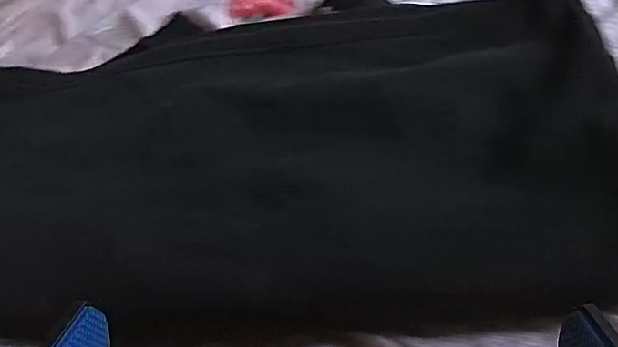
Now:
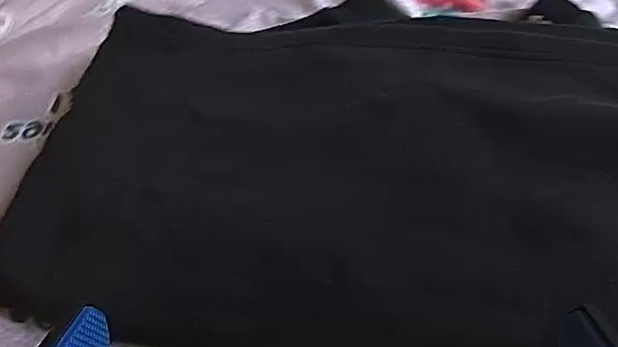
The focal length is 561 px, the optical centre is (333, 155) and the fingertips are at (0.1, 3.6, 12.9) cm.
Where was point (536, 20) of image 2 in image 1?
[324, 11]
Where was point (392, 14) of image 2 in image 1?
[197, 31]
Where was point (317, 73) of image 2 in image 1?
[121, 94]
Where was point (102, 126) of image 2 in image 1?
out of view
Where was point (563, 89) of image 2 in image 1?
[335, 68]
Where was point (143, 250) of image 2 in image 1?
out of view
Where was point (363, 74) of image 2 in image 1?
[156, 88]
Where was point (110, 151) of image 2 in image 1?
out of view
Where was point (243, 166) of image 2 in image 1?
[58, 180]
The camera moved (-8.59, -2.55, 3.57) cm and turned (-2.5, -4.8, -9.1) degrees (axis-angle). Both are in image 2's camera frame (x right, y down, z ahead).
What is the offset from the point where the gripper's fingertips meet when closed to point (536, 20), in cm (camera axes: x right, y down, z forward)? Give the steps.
In image 1: (324, 11)
Lens distortion: too large to triangulate
Estimated depth ≈ 33.1 cm
Right of the camera ≈ 12.8 cm
Down from the camera ≈ -8.5 cm
From the fingertips = (right, down, depth) - fingertips = (12.8, -8.5, 33.1) - (0.1, 3.6, 12.9) = (12.7, -12.1, 20.2) cm
Between the fingers? no
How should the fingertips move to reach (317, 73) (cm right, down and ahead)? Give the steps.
In image 1: (121, 94)
Lens distortion: too large to triangulate
Estimated depth ≈ 30.6 cm
Right of the camera = (x - centre x) × depth / focal length = (317 - 333) × 30.6 / 561 = -0.9 cm
Down from the camera = (y - centre y) × depth / focal length = (73 - 155) × 30.6 / 561 = -4.5 cm
From the fingertips = (right, down, depth) - fingertips = (-0.9, -4.5, 30.6) - (0.1, 3.6, 12.9) = (-1.0, -8.1, 17.7) cm
Between the fingers? no
